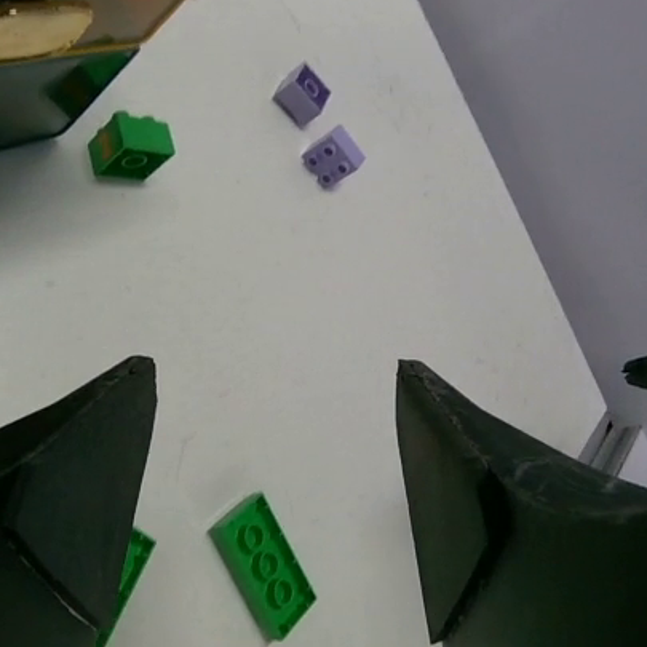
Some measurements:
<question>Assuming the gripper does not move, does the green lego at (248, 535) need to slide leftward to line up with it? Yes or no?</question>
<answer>no</answer>
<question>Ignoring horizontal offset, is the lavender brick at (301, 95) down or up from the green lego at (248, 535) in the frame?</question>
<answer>up</answer>
